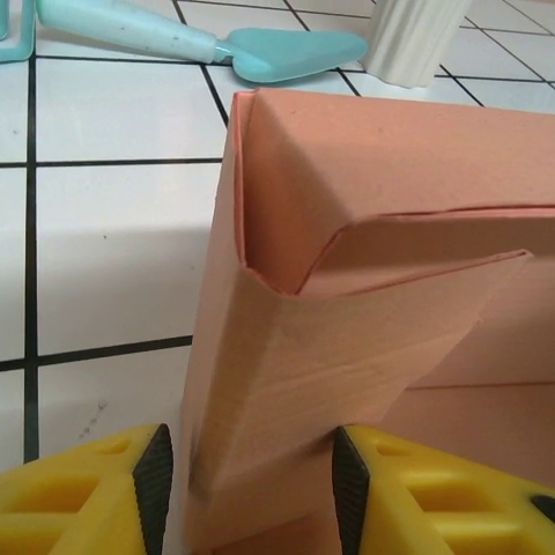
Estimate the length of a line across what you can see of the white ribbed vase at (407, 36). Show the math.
True size ≈ 5.2 cm
Endpoints: (369, 28), (446, 45)
Apparent size = √((446 - 369)² + (45 - 28)²) = 79 px
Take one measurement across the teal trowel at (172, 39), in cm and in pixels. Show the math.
True size ≈ 18.0 cm
Endpoints: (39, 20), (341, 63)
Apparent size = √((341 - 39)² + (63 - 20)²) = 305 px
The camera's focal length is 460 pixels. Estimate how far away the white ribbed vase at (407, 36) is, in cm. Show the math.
Distance = focal length · true size / apparent size = 460 · 5.2 / 79 = 30.3 cm
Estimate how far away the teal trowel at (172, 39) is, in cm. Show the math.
Distance = focal length · true size / apparent size = 460 · 18.0 / 305 = 27.1 cm
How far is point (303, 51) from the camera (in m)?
0.301
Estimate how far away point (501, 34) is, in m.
0.443
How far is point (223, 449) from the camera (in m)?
0.083
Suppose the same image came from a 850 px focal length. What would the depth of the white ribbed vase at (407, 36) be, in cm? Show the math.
Distance = focal length · true size / apparent size = 850 · 5.2 / 79 = 55.9 cm
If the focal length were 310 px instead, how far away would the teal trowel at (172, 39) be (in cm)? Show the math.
Distance = focal length · true size / apparent size = 310 · 18.0 / 305 = 18.3 cm
